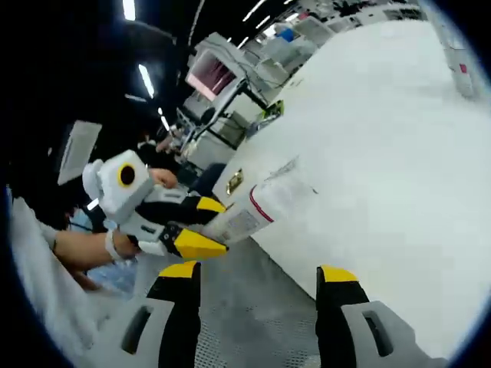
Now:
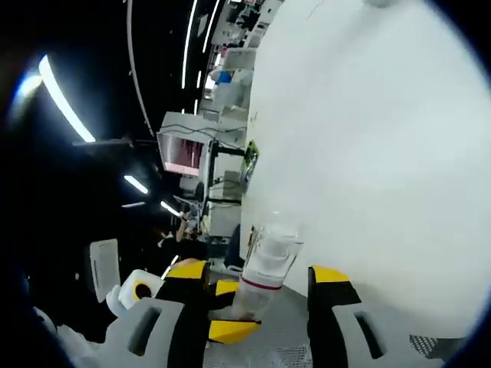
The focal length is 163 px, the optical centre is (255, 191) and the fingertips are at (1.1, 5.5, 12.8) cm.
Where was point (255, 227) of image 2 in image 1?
[243, 170]
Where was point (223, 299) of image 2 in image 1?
[200, 216]
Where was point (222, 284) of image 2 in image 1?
[206, 200]
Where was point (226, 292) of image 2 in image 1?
[208, 209]
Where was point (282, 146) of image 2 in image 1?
[308, 120]
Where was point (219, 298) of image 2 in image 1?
[197, 212]
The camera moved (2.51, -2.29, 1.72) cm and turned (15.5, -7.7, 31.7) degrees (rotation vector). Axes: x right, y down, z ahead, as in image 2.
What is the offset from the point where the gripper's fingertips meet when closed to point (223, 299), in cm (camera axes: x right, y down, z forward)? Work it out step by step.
Match in image 1: (200, 216)
Lens distortion: too large to triangulate
Estimated depth: about 13.8 cm
Right of the camera: about -3.2 cm
Down from the camera: about 11.0 cm
Offset = (right, down, depth) - fingertips = (-3.2, 11.0, 13.8) - (1.1, 5.5, 12.8) = (-4.3, 5.5, 1.0) cm
Between the fingers? no
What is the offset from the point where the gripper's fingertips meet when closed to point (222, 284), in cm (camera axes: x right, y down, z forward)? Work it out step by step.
Match in image 1: (206, 200)
Lens distortion: too large to triangulate
Estimated depth: about 14.7 cm
Right of the camera: about -3.5 cm
Down from the camera: about 9.7 cm
Offset = (right, down, depth) - fingertips = (-3.5, 9.7, 14.7) - (1.1, 5.5, 12.8) = (-4.6, 4.2, 1.9) cm
Between the fingers? no
